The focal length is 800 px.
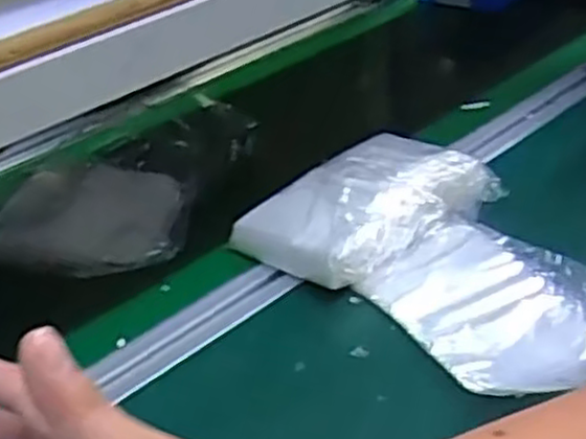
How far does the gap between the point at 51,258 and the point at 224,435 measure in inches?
9.04

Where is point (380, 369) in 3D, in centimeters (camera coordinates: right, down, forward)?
(5.6, 9.6, 51.1)

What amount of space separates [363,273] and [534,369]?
0.433 feet

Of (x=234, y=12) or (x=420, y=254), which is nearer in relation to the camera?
(x=234, y=12)

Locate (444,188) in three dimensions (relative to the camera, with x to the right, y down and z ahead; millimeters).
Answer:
(116, -24, 612)

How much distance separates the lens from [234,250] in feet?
2.08

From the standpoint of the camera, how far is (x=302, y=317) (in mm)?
562

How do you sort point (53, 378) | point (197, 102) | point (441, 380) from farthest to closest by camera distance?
point (197, 102), point (441, 380), point (53, 378)

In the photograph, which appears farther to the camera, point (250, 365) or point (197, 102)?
point (197, 102)

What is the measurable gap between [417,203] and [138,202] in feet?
0.78

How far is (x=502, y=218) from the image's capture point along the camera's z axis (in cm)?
64.0

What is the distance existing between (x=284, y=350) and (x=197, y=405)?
0.229 feet

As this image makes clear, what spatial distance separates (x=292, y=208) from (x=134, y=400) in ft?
0.63

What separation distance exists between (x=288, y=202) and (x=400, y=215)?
0.290 ft

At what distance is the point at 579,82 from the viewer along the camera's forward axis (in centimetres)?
82.2

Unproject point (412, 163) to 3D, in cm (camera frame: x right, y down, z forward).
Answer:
(9.5, -4.4, 63.1)

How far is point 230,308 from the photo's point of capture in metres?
0.59

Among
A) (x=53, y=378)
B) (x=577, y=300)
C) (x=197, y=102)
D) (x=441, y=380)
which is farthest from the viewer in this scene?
(x=197, y=102)

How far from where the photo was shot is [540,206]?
67.2cm

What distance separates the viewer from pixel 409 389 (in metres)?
0.49

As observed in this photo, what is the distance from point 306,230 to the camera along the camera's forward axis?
1.955 ft

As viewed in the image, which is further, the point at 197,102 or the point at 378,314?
the point at 197,102

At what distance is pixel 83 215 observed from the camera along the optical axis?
2.164ft
